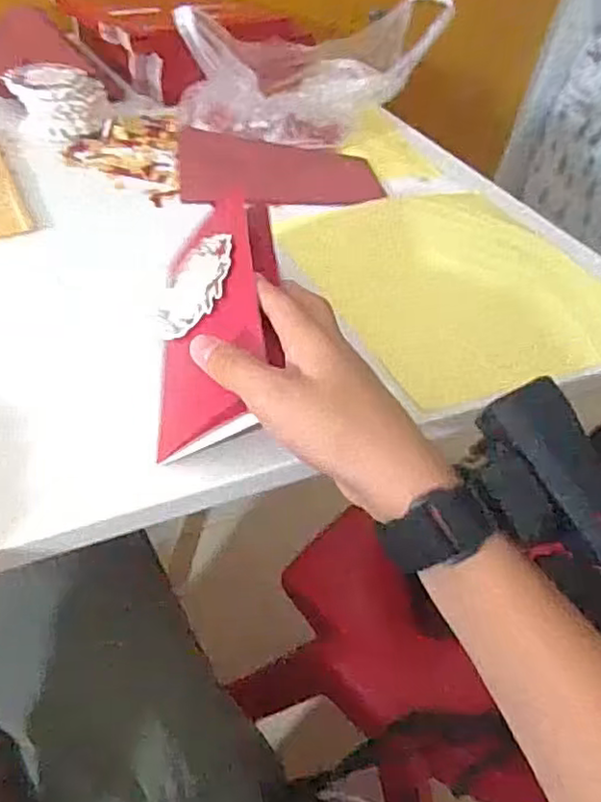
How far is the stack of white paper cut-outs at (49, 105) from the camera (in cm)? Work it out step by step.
Edge pixels: (3, 86), (104, 86)
True size: about 9.4 cm
Size in the image = 104 - 3 = 101 px
Focal length: about 640 px
Depth = focal length * true size / size in the image = 640 * 9.4 / 101 = 59.6 cm
